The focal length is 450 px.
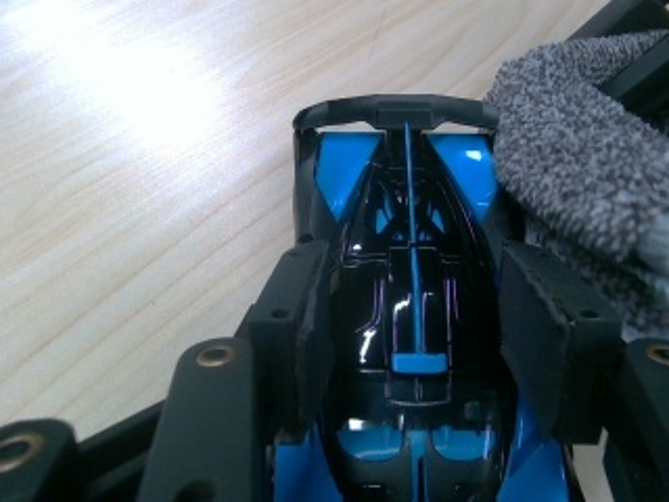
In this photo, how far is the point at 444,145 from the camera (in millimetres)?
124

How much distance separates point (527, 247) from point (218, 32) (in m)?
0.196

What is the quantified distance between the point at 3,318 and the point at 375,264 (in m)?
0.119

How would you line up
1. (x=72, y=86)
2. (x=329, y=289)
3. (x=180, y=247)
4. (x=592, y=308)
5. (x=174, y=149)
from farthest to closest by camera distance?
(x=72, y=86)
(x=174, y=149)
(x=180, y=247)
(x=329, y=289)
(x=592, y=308)

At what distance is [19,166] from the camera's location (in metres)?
0.177

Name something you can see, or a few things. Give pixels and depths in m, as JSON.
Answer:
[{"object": "grey towel", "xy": [638, 210], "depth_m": 0.092}]

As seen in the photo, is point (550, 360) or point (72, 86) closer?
point (550, 360)

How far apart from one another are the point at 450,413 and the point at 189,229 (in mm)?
111

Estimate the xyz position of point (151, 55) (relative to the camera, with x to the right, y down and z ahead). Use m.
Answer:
(-0.083, -0.090, 0.214)

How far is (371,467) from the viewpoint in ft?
0.262

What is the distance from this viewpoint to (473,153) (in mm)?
121

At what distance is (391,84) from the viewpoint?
19.9cm

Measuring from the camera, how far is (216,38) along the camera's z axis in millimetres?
221

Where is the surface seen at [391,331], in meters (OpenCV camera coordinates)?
(0.011, 0.015, 0.086)

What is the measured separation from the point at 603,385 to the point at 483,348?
2.5cm

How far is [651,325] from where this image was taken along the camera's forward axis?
0.102 m

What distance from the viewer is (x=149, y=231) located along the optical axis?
158mm

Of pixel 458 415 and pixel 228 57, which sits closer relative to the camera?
pixel 458 415
